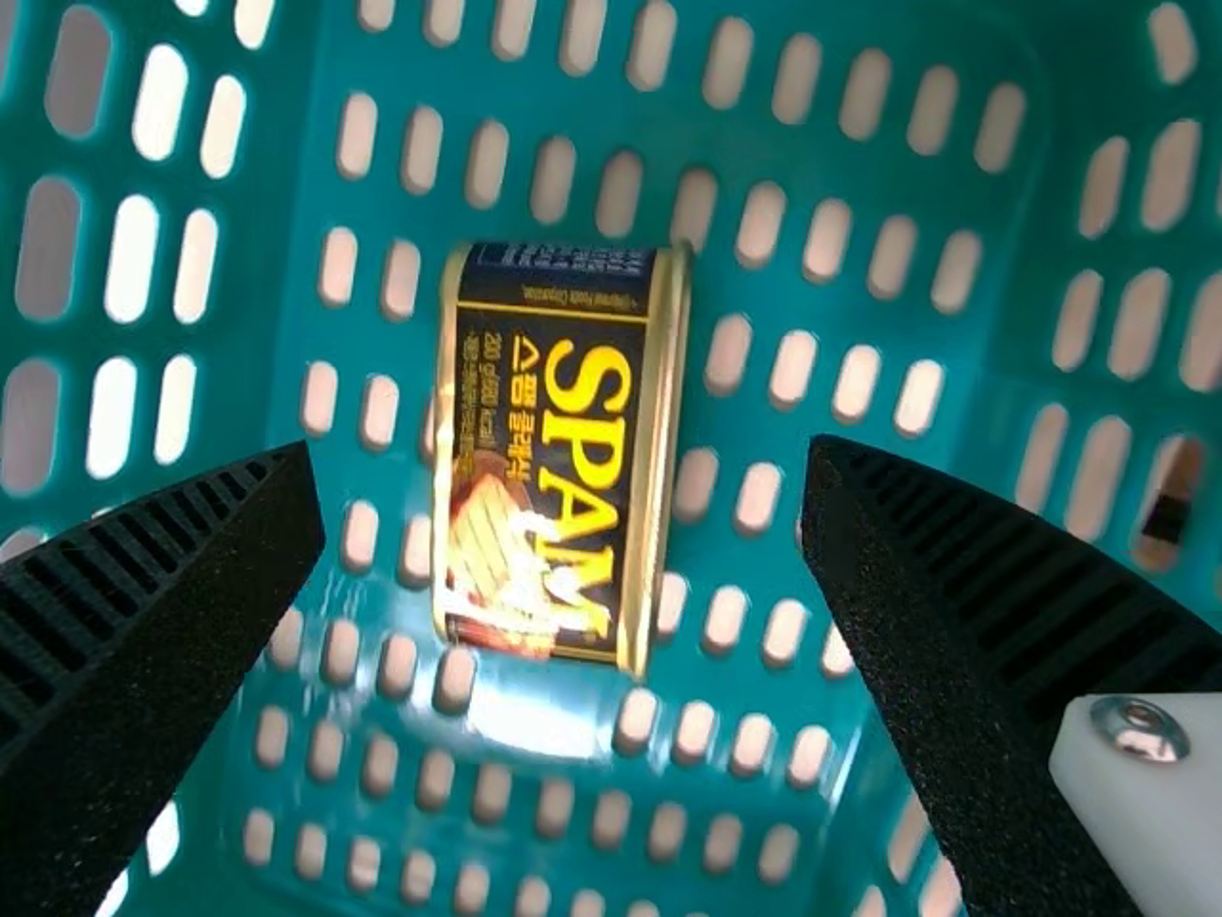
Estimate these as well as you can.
how long the can in real life
(in cm) Estimated 9.3 cm.
the can how wide
(in cm) About 5.1 cm across.
please estimate depth for the can
(in cm) About 16.0 cm from the camera.
